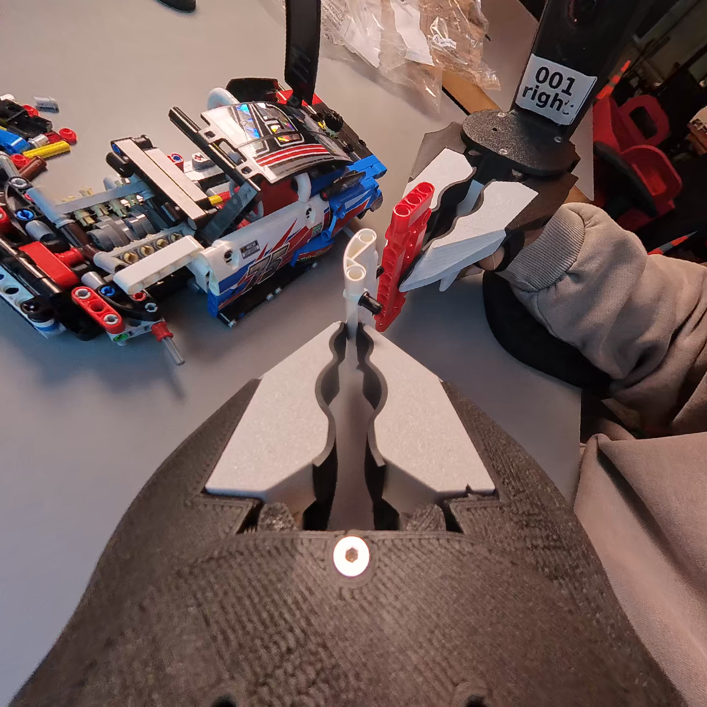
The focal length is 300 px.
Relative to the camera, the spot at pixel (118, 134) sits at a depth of 198 mm.
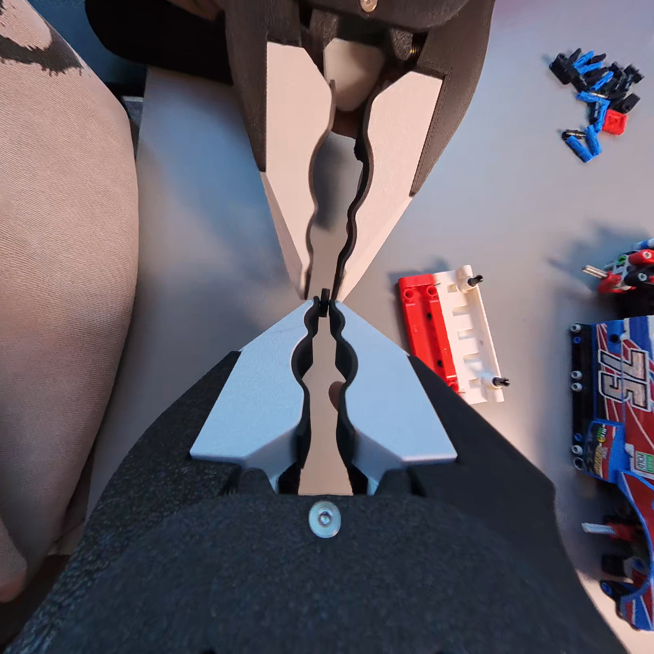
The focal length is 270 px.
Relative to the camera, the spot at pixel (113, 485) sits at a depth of 58 mm.
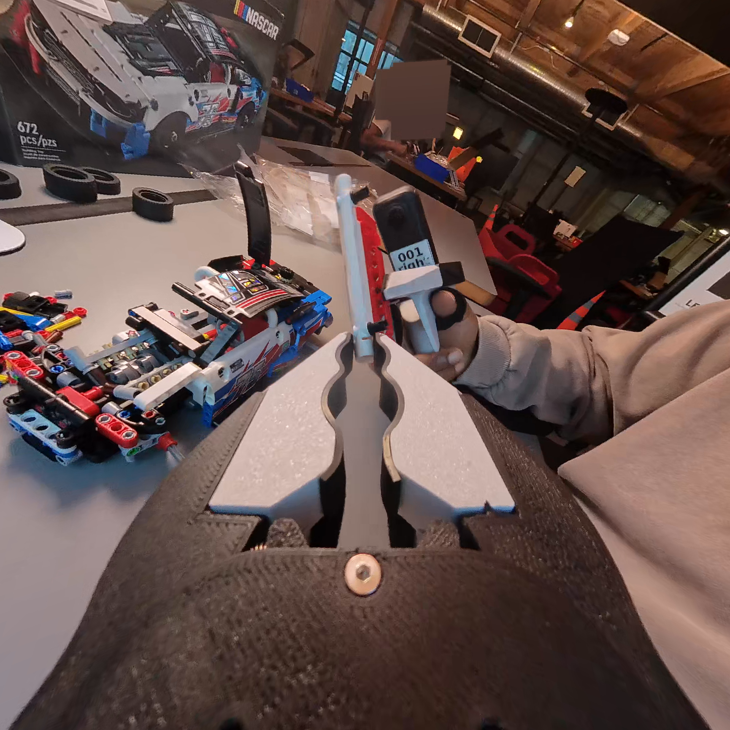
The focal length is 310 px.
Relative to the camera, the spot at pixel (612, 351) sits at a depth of 369 mm.
